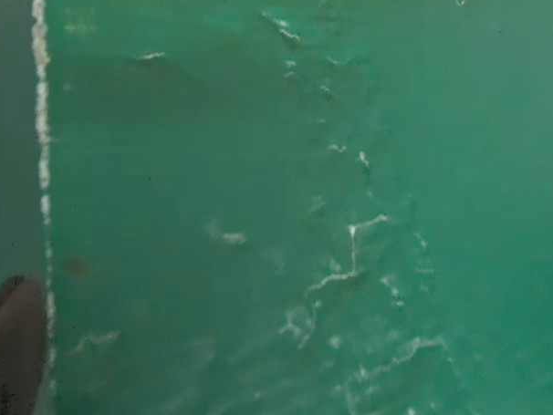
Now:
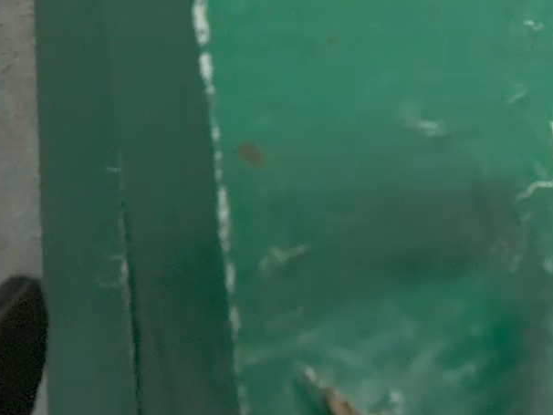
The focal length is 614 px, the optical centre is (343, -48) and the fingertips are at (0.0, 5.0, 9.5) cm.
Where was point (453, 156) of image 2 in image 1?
[252, 259]
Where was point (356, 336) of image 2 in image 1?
[154, 399]
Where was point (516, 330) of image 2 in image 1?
[298, 394]
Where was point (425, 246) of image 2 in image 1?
[220, 330]
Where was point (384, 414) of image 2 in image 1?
out of view
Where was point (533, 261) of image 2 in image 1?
[320, 339]
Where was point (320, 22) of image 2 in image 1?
[146, 163]
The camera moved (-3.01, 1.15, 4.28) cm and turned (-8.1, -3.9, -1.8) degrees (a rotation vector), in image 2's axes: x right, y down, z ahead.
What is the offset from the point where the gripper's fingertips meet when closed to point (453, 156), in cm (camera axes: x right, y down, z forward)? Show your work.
Match in image 1: (252, 259)
Lens distortion: small
Without the rotation = (252, 259) rotated by (8.1, 3.9, 1.8) degrees = (291, 153)
Parallax in x = 291 - 453 = -162 px
Pixels from centre = 291 - 343 = -52 px
Depth = (focal length * move right - pixels from centre * move ahead) / parallax = (614 * (-3.01) - (-52) * 4.28) / (-162) = (-1848.14 - (-222.56)) / (-162) = -1625.58 / (-162) = 10.0 cm
Right of the camera ~ 1.8 cm
Down from the camera ~ 3.1 cm
Offset = (right, down, depth) - fingertips = (1.8, 3.1, 10.0) - (0.0, 5.0, 9.5) = (1.8, -1.9, 0.5) cm
Between the fingers? maybe
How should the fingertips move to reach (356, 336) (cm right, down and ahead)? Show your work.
Match in image 1: (154, 399)
Lens distortion: small
Without the rotation = (154, 399) rotated by (8.1, 3.9, 1.8) degrees = (201, 267)
Parallax in x = 201 - 356 = -155 px
Pixels from centre = 201 - 343 = -142 px
Depth = (focal length * move right - pixels from centre * move ahead) / parallax = (614 * (-3.01) - (-142) * 4.28) / (-155) = (-1848.14 - (-607.76)) / (-155) = -1240.38 / (-155) = 8.0 cm
Right of the camera ~ 0.2 cm
Down from the camera ~ 4.7 cm
Offset = (right, down, depth) - fingertips = (0.2, 4.7, 8.0) - (0.0, 5.0, 9.5) = (0.2, -0.3, -1.5) cm
Between the fingers? maybe
